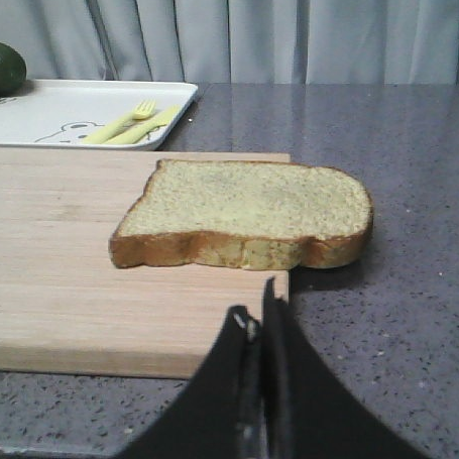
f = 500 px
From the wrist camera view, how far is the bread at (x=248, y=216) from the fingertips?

0.165 m.

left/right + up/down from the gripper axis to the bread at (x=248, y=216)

Left 0.005 m, then down 0.033 m.

